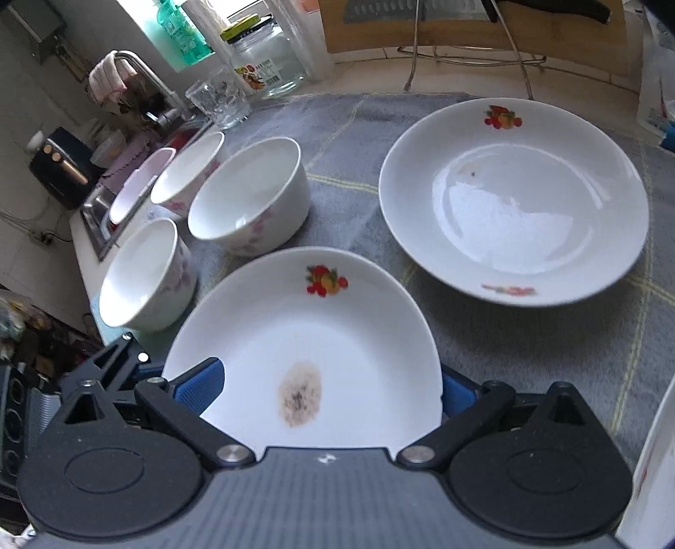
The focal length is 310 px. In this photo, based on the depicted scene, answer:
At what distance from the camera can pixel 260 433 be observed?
0.167 metres

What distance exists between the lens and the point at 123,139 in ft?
2.981

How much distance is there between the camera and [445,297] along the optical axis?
175 millimetres

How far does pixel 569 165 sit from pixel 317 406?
24.6 centimetres

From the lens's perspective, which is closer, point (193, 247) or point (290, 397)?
point (290, 397)

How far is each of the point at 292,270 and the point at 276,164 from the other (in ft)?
0.437

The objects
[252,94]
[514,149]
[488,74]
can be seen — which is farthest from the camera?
[252,94]

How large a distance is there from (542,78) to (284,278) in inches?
14.24

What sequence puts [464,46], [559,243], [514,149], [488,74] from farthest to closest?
[488,74] > [464,46] > [514,149] > [559,243]

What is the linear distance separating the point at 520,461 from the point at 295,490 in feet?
0.146

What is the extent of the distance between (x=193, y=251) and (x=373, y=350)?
0.234m

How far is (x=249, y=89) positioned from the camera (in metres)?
0.463

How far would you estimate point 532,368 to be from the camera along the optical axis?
134mm

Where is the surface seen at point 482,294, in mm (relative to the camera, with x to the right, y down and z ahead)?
(72, 3, 133)

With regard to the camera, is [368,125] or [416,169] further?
[368,125]

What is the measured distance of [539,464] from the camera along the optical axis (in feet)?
0.147

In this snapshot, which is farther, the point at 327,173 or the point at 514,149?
the point at 327,173

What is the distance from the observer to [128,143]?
3.016 feet

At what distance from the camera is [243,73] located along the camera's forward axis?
0.426 metres

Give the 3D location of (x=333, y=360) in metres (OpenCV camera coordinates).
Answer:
(0.004, 0.042, 0.176)

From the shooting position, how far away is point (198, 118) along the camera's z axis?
0.634m

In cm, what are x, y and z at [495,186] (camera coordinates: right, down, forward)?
(12.2, -7.3, 19.5)

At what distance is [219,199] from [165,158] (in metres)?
0.482
